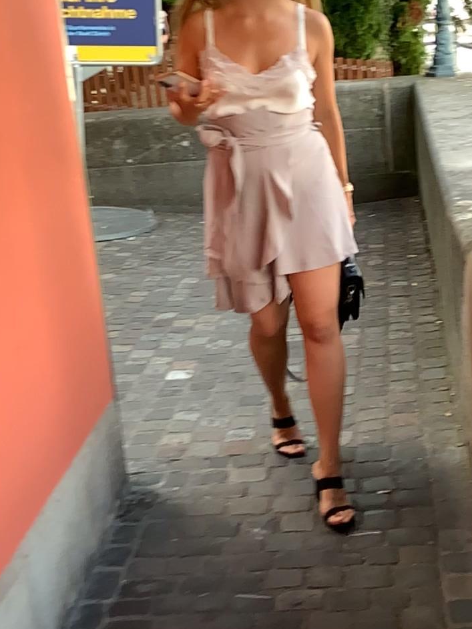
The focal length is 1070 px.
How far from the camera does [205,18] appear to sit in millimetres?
2702

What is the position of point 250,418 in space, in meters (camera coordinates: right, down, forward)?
(0.05, 0.34, 3.58)

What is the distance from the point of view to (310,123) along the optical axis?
2.78 meters

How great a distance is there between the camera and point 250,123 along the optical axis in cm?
273

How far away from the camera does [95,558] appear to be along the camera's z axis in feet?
9.04

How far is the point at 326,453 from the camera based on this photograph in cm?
278

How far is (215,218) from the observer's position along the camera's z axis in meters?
2.85

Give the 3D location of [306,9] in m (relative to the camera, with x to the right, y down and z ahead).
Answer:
(0.18, -0.81, 2.77)

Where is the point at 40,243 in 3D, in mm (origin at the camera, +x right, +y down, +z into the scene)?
(-465, -170, 2573)

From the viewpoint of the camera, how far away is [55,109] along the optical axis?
2.80m

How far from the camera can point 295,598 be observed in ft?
8.29

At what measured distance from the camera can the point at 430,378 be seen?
3774 mm
